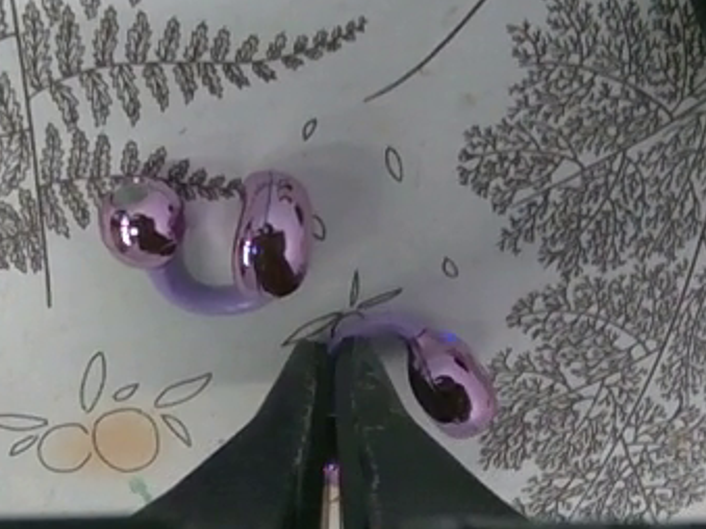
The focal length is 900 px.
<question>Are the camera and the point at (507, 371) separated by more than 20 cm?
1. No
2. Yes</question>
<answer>1.</answer>
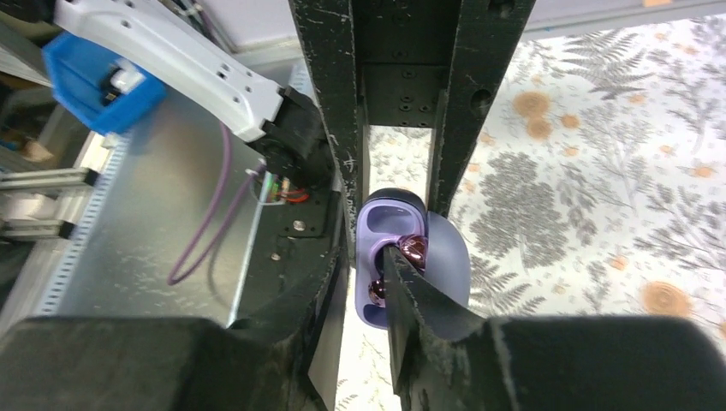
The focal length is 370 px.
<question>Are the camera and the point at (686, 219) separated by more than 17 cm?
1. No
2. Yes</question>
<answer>2.</answer>
